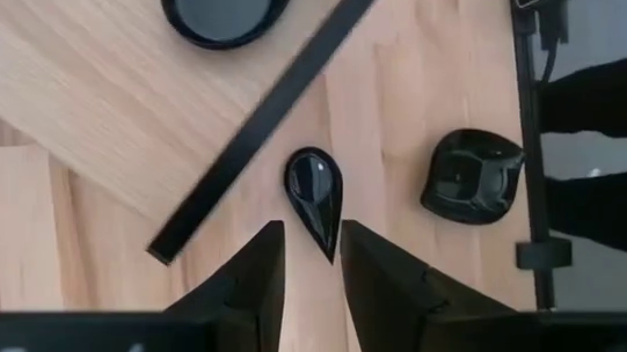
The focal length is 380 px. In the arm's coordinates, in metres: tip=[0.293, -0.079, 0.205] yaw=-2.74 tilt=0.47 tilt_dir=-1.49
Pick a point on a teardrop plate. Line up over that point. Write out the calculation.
Teardrop plate: at (314, 190)
Spot straight below the gripper: (254, 221)
Error right in the image ~ 0.050 m
Error up in the image ~ 0.026 m
Image right, in the arm's axes = (cos(yaw), sin(yaw)) = (cos(-2.74), sin(-2.74)) = (-0.920, -0.391)
Image up, in the arm's axes = (-sin(yaw), cos(yaw)) = (0.391, -0.920)
Move = error right * image right + error up * image up = 0.050 * (-0.920, -0.391) + 0.026 * (0.391, -0.920) = (-0.036, -0.043) m
New position = tip + move = (0.293, -0.079) + (-0.036, -0.043) = (0.257, -0.122) m
Length of the move = sqrt((-0.036)**2 + (-0.043)**2) = 0.056 m
Lined up before the move (within 0.02 m)? 0.056 >= 0.02, so no
